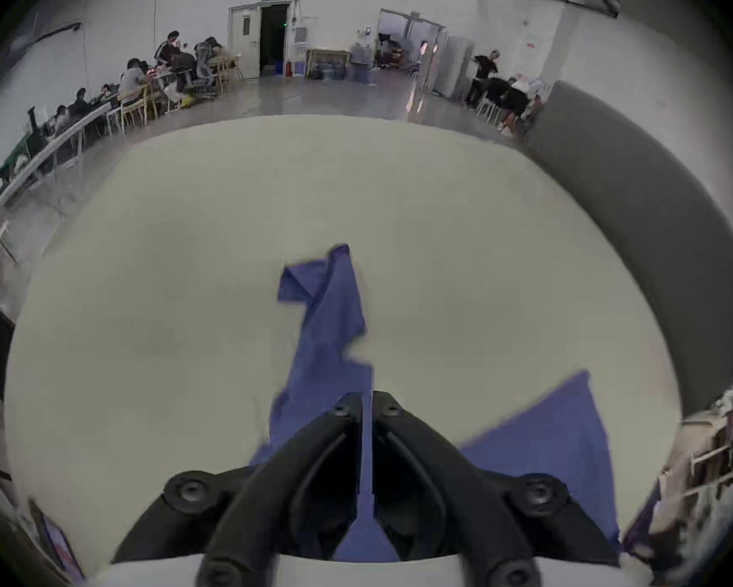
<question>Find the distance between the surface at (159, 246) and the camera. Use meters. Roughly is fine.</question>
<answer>about 0.32 m</answer>
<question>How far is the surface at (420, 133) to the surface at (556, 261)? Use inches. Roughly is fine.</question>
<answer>about 27 in</answer>
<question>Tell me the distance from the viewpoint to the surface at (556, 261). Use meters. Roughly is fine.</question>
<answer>about 0.47 m</answer>
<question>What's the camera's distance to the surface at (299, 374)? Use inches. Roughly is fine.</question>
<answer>about 10 in</answer>
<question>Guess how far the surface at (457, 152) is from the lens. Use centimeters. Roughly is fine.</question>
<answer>about 73 cm</answer>
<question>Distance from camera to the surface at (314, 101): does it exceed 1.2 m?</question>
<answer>yes</answer>
